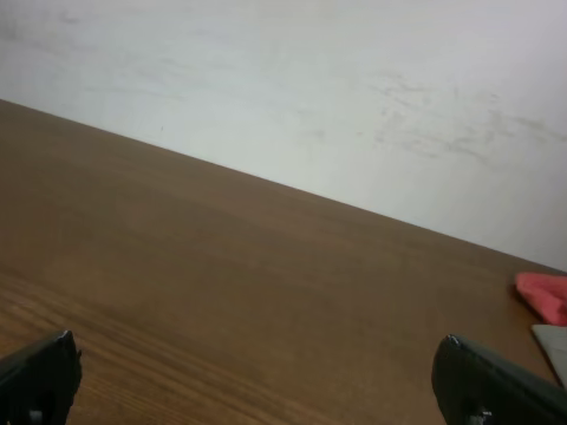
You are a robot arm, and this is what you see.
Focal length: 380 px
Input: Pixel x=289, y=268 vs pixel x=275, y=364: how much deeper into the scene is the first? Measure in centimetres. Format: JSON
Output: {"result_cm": 12.6}
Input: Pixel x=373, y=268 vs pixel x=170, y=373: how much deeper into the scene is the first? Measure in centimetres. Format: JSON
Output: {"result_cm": 20.0}
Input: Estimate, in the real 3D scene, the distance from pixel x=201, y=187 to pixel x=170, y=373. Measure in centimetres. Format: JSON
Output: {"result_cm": 33.0}
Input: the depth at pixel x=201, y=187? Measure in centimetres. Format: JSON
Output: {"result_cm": 56.9}
